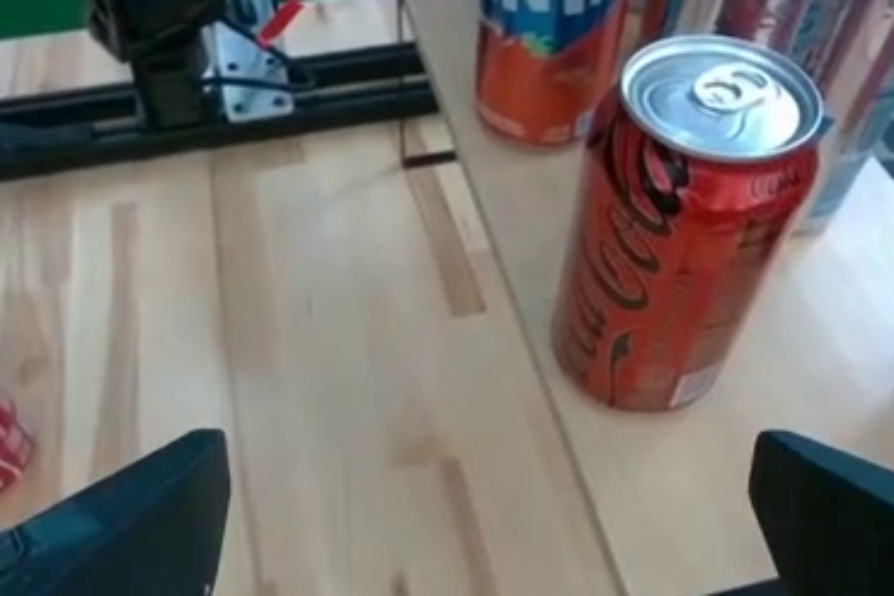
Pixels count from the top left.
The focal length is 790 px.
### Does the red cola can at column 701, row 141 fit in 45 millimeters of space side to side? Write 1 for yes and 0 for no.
0

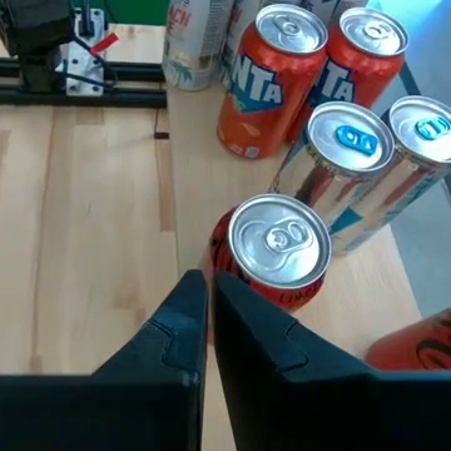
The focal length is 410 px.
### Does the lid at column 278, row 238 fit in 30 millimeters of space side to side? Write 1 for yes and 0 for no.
0

